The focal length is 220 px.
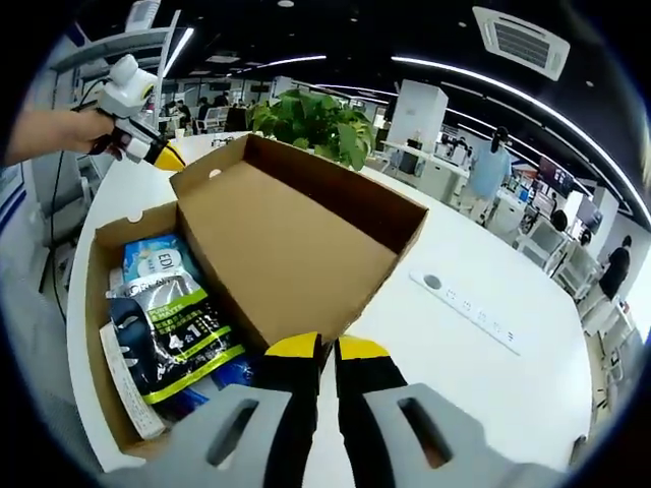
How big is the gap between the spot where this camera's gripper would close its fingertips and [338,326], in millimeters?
19

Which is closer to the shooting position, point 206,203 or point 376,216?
point 376,216

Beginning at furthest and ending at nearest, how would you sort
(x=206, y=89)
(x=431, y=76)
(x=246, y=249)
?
1. (x=206, y=89)
2. (x=431, y=76)
3. (x=246, y=249)

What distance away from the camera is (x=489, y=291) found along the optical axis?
1.243 ft

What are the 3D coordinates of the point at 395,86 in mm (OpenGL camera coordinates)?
(1900, 4272, -4617)

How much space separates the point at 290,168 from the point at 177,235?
20.9 cm

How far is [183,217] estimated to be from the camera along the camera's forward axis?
242 millimetres

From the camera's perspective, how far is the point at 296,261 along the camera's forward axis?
0.603ft

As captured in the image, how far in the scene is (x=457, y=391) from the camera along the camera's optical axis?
0.620 ft

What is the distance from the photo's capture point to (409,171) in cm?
438.5

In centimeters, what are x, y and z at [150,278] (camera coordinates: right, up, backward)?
(-21.8, -4.6, -19.5)

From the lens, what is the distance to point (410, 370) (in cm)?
21.9

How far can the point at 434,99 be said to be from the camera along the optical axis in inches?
151.07

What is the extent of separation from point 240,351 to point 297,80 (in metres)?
7.427

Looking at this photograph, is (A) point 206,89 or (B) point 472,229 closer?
(B) point 472,229

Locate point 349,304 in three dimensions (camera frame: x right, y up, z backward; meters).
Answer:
(0.017, -0.048, -0.156)

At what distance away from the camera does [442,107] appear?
4.156 m

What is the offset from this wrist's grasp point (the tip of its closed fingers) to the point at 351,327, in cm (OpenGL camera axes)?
(2.1, -6.0, -13.7)

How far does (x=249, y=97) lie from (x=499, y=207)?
6.891 metres

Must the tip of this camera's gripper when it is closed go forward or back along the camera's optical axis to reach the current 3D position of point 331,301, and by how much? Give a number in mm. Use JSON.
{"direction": "forward", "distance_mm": 31}

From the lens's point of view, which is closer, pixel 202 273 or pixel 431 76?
pixel 202 273

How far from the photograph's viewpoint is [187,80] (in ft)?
13.005

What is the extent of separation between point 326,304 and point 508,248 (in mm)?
855

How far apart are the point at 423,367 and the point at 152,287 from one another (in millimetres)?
347

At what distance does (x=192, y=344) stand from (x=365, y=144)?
57.7 cm

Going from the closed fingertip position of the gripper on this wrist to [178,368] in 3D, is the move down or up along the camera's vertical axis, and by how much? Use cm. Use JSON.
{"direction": "down", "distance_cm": 4.5}

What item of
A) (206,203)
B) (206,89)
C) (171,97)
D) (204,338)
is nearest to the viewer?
(204,338)
